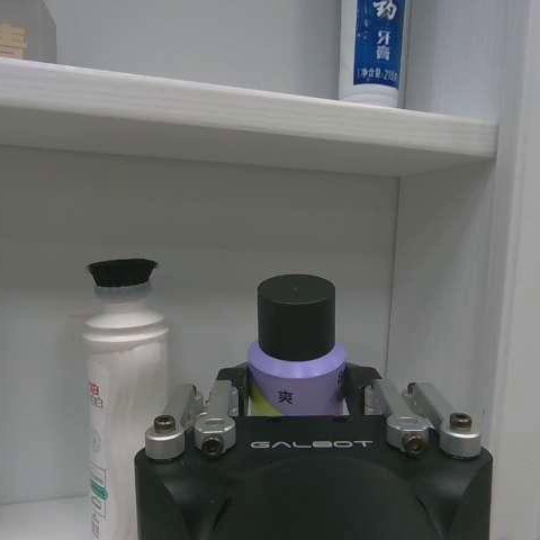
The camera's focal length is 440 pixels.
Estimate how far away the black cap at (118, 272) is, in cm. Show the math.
Actual size ≈ 2.7 cm
Endpoints: (92, 274), (151, 271)
Size in pixels = √((151 - 92)² + (274 - 271)²) = 59 px
Depth = focal length · actual size / size in pixels = 440 · 2.7 / 59 = 20.1 cm
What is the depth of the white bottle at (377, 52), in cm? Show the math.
Actual size ≈ 3.6 cm
Endpoints: (339, 51), (404, 53)
Size in pixels = √((404 - 339)² + (53 - 51)²) = 65 px
Depth = focal length · actual size / size in pixels = 440 · 3.6 / 65 = 24.4 cm
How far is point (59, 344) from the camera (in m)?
0.255
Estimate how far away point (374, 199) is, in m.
0.298
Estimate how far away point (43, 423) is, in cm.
25.6
